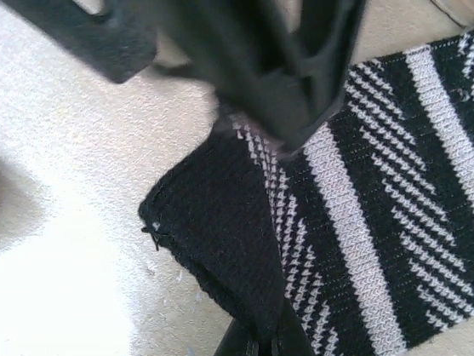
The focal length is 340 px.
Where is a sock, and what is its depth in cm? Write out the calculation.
Location: (392, 232)
Endpoints: (338, 113), (440, 331)
Size in pixels = √((440 - 338)² + (331 - 113)²) = 241 px
Actual size ≈ 7.8 cm
Distance from the camera = focal length · actual size / size in pixels = 340 · 7.8 / 241 = 11.0 cm
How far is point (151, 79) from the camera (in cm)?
10.3
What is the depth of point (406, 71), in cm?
10.6
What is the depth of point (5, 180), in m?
0.097
